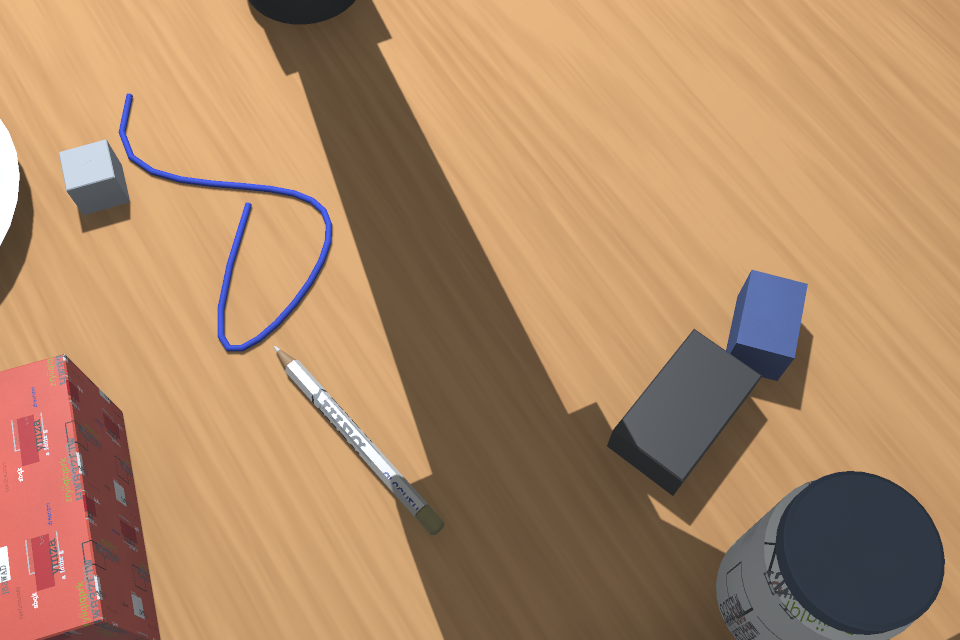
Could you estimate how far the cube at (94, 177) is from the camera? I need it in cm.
53.4 centimetres
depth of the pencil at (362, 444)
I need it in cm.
48.8 centimetres
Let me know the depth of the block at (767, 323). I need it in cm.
49.0 centimetres
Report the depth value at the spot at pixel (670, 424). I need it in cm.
47.2 centimetres
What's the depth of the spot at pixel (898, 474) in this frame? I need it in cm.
49.0 centimetres
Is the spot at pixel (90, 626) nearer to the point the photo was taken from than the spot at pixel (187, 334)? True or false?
true
